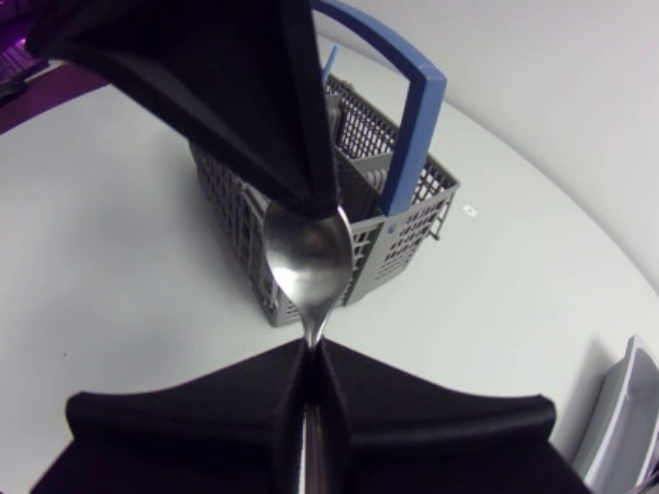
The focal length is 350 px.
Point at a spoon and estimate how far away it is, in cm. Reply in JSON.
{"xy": [308, 244], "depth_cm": 10.3}
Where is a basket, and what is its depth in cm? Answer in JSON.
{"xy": [388, 235], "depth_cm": 22.5}
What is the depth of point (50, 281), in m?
0.261
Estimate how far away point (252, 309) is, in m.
0.285
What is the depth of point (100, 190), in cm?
34.0
